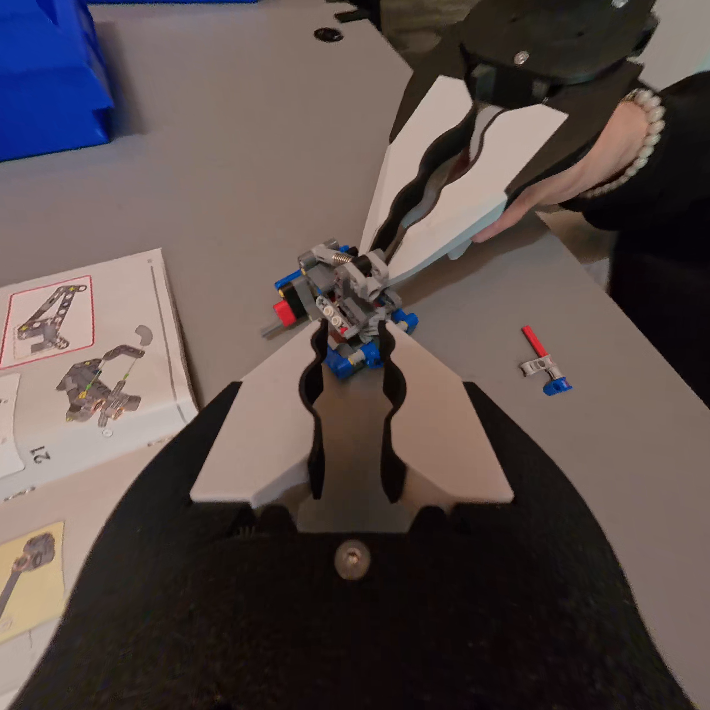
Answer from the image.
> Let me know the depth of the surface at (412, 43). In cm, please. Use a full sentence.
The depth of the surface at (412, 43) is 191.1 centimetres.
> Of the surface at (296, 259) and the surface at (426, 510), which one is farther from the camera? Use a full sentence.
Checking the surface at (426, 510) against the surface at (296, 259), the farther from the camera turns out to be the surface at (296, 259).
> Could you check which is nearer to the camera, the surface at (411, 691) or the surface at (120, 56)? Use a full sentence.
Of the surface at (411, 691) and the surface at (120, 56), nearest the camera position is the surface at (411, 691).
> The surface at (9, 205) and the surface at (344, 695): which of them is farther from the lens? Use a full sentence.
Measured from the camera, the farther of the surface at (9, 205) and the surface at (344, 695) is the surface at (9, 205).
